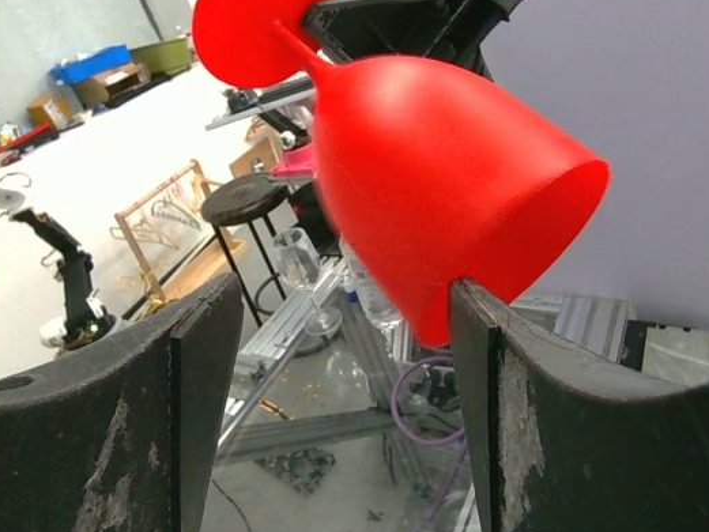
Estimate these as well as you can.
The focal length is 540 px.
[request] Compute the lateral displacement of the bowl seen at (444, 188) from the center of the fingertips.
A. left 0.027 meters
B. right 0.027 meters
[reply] B.
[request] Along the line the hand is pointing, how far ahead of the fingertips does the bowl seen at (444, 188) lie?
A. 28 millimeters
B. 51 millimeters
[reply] A.
